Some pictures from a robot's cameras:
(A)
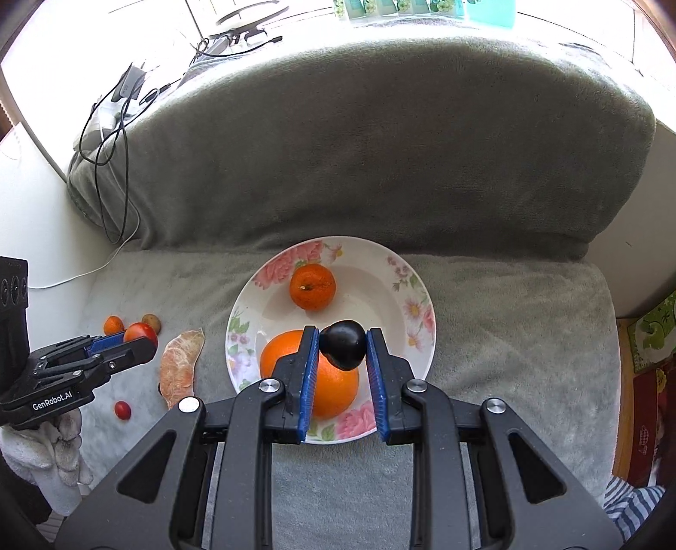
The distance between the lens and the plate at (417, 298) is 20.5cm.
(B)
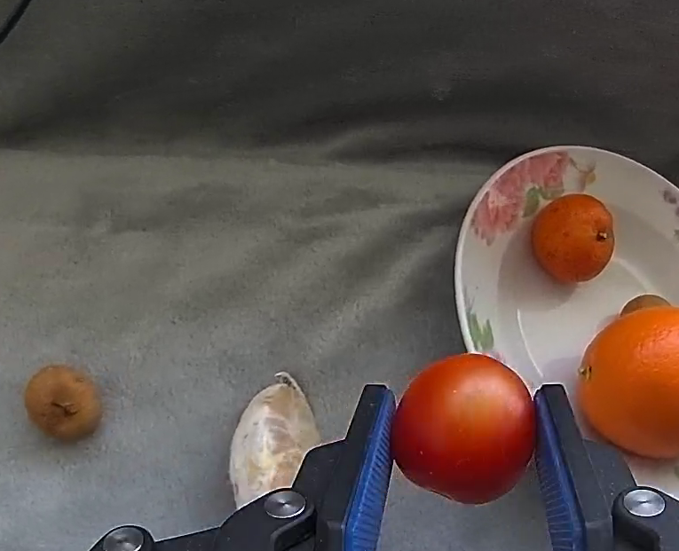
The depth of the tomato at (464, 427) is 10.1cm.
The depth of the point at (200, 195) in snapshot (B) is 23.6cm.
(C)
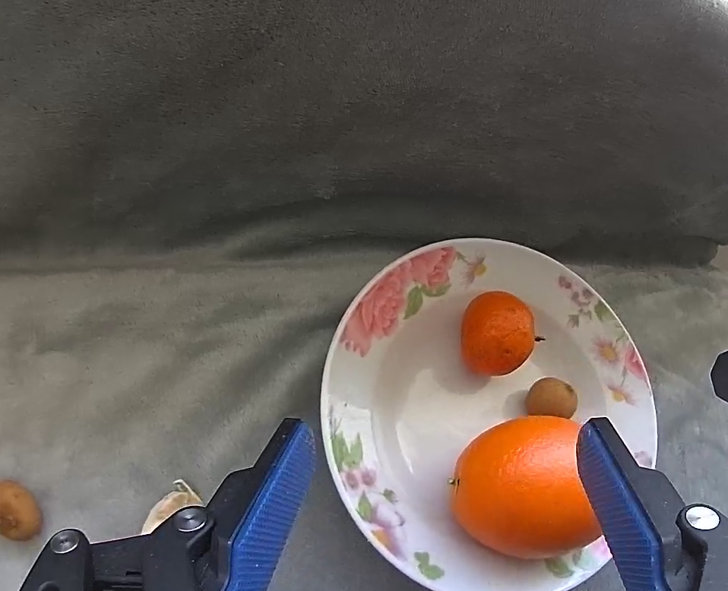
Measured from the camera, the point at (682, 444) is 24.7cm away.
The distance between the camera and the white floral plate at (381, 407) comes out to 20.6cm.
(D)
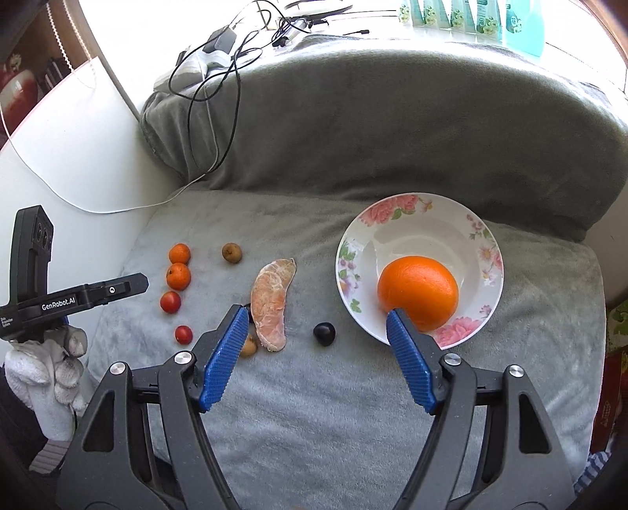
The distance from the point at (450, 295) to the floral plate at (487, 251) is 9.1cm.
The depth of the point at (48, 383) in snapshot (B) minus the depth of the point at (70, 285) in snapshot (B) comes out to -3.8cm.
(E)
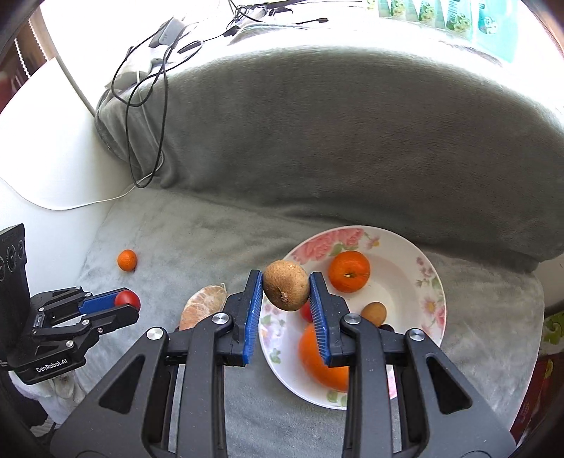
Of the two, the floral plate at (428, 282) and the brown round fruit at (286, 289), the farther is the floral plate.
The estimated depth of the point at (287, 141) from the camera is 20.0cm.
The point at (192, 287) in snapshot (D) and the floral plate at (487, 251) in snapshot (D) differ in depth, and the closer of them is the floral plate at (487, 251) in snapshot (D).
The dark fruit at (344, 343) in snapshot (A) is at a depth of 11.6cm.
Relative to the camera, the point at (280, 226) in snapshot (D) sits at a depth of 33.6cm.
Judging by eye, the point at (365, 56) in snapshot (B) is 23.9cm from the camera.
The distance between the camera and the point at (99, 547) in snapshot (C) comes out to 7.1cm.
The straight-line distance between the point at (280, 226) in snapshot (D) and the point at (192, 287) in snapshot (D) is 16.0cm.
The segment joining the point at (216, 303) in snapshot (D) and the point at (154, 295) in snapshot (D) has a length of 13.8cm.
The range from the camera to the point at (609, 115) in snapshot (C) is 19.3cm.
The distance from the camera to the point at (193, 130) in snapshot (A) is 19.3cm.
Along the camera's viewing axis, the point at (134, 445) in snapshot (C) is 18.6cm out.
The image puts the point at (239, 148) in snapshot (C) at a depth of 20.0cm.
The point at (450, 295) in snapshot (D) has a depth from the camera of 17.4cm.
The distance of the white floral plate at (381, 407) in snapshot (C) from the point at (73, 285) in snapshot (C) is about 16.7cm.
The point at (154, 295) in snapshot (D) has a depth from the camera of 32.8cm.
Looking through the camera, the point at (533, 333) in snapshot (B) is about 23.1cm away.
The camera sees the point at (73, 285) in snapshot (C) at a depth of 20.7cm.
